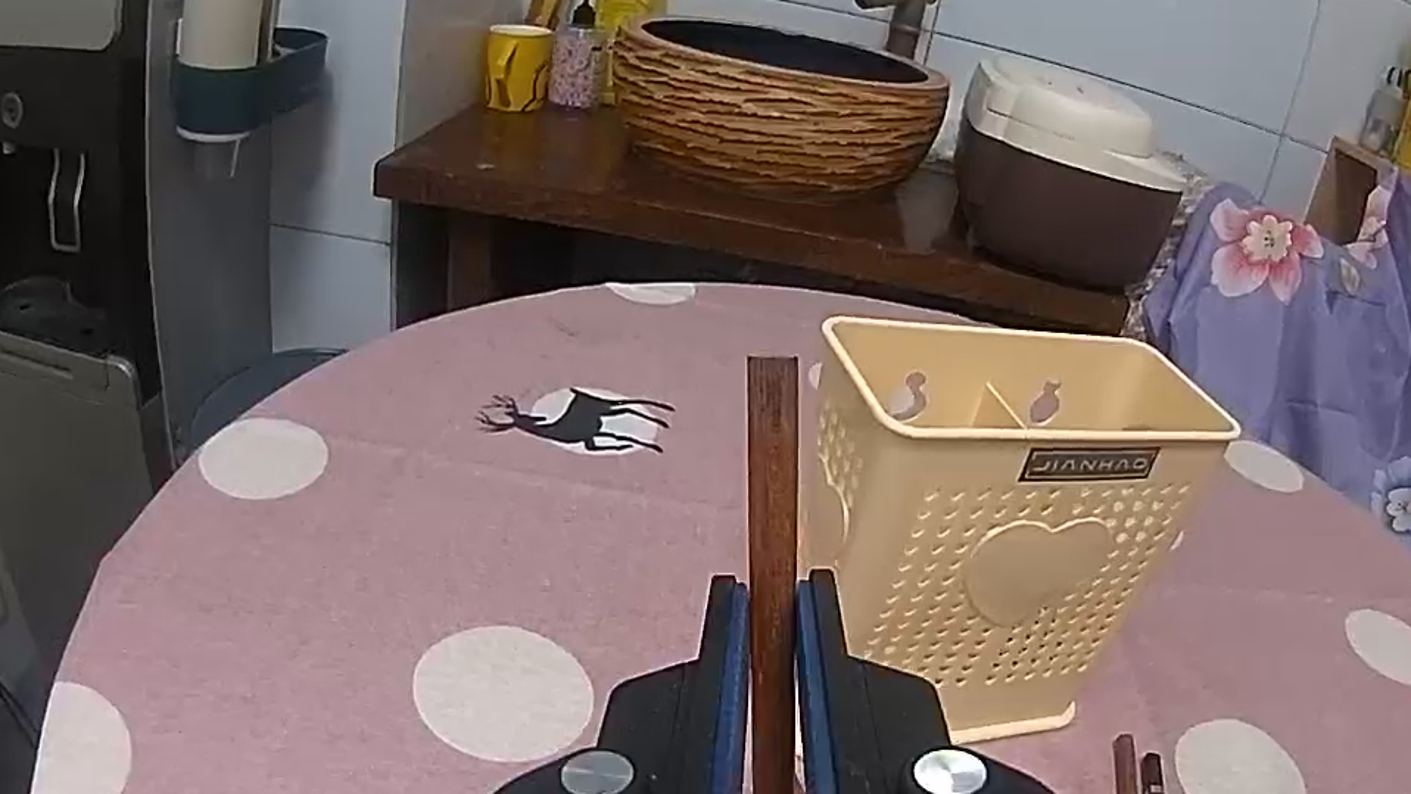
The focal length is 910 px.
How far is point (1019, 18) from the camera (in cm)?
119.6
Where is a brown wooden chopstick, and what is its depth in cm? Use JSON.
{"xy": [768, 503], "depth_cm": 11.9}
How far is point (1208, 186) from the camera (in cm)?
99.9
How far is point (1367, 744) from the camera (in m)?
0.36
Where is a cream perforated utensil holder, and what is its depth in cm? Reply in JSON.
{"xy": [1008, 532], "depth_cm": 27.9}
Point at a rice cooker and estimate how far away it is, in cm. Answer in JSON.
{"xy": [1067, 178], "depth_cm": 80.4}
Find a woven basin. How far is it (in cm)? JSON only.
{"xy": [779, 105], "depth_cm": 84.6}
